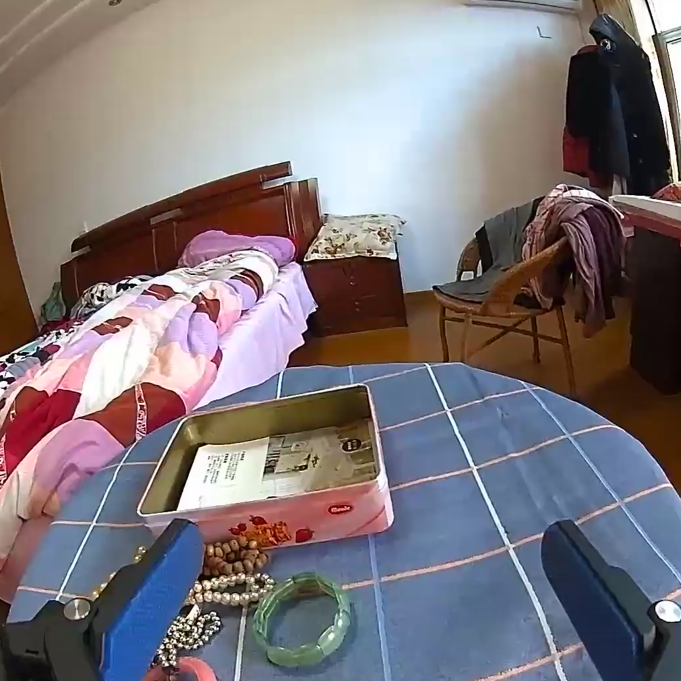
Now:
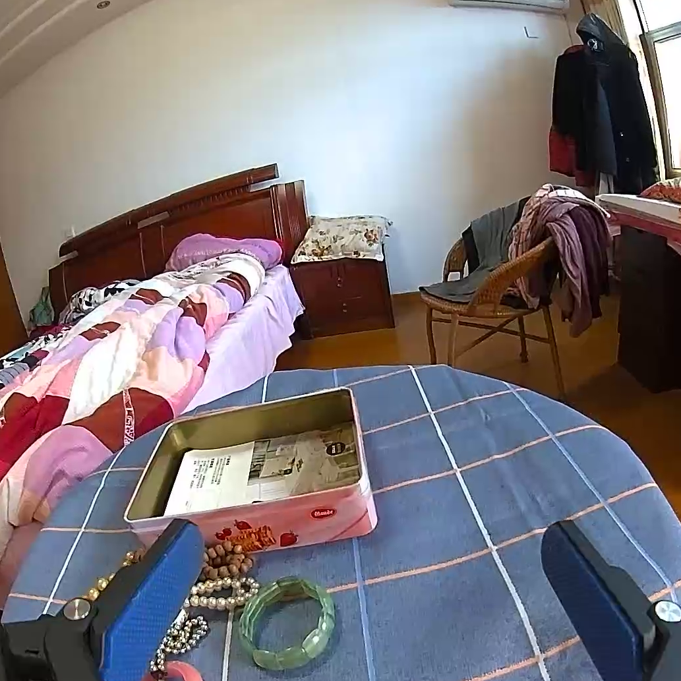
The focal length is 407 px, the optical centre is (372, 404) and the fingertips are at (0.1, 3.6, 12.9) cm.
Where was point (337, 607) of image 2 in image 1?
[353, 604]
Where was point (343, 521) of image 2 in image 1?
[360, 517]
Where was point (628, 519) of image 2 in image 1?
[644, 520]
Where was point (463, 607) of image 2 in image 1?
[479, 605]
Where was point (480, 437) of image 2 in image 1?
[497, 435]
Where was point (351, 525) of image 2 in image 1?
[367, 522]
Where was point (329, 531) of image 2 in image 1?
[345, 528]
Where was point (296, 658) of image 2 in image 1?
[311, 655]
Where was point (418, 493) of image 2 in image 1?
[435, 490]
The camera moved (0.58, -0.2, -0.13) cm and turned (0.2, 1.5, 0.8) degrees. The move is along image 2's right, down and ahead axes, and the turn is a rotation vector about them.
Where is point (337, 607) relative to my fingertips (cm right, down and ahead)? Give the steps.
Same point in image 1: (353, 604)
Lens distortion: too large to triangulate
Estimated depth ~ 23.5 cm
Right of the camera ~ -2.2 cm
Down from the camera ~ 12.9 cm
Offset = (right, down, depth) - fingertips = (-2.2, 12.9, 23.5) - (0.1, 3.6, 12.9) = (-2.3, 9.3, 10.6) cm
Between the fingers? no
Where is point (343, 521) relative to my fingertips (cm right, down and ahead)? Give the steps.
Same point in image 1: (360, 517)
Lens distortion: small
Corrected for the turn = (360, 517) rotated by (-0.2, -1.5, -0.8) degrees = (351, 519)
Parallax in x = 351 - 343 = 8 px, too small to triangulate
Estimated depth ~ 27.7 cm
Right of the camera ~ -2.0 cm
Down from the camera ~ 8.2 cm
Offset = (right, down, depth) - fingertips = (-2.0, 8.2, 27.7) - (0.1, 3.6, 12.9) = (-2.1, 4.6, 14.8) cm
Between the fingers? no
